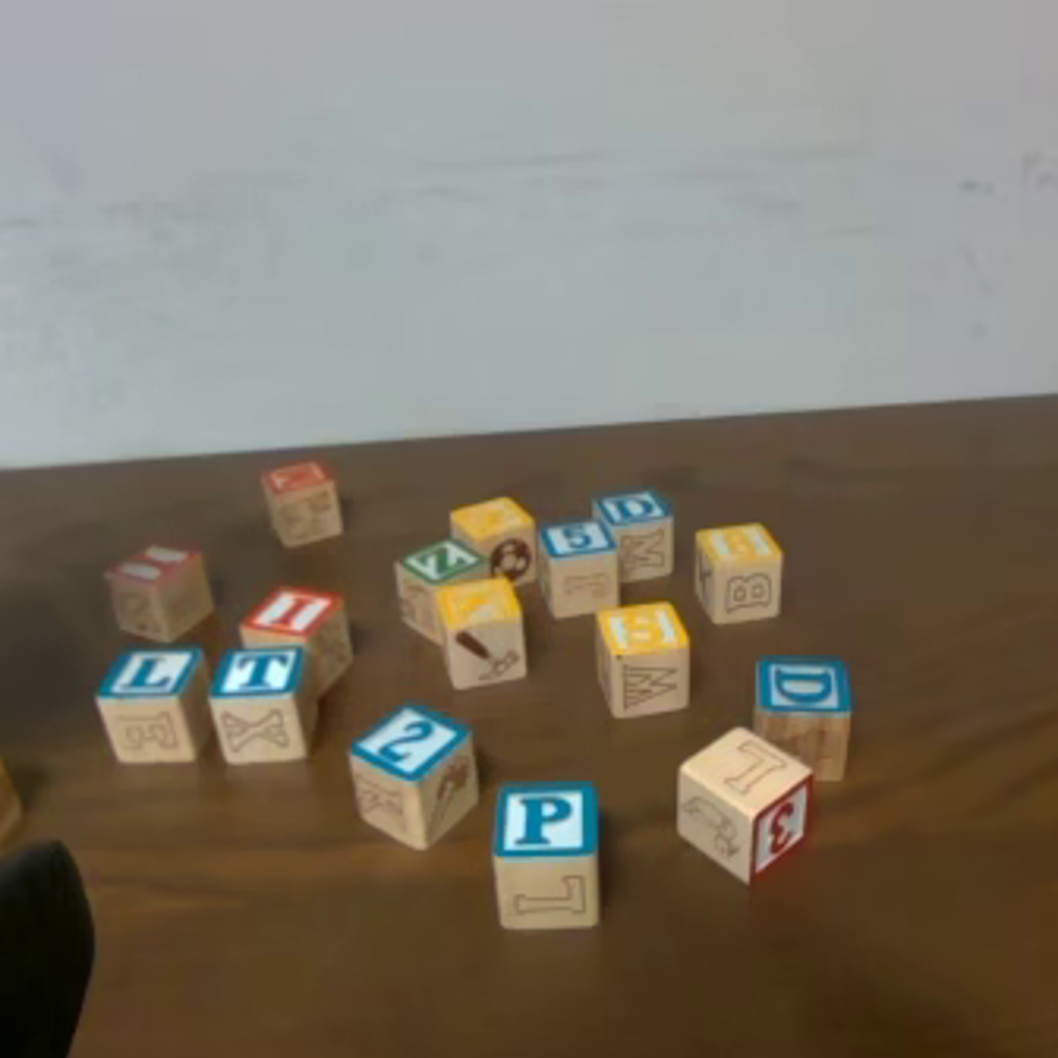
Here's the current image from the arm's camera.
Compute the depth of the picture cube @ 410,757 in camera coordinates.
Roughly 12.8 inches.
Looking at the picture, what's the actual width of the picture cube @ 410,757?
1.8 inches, roughly.
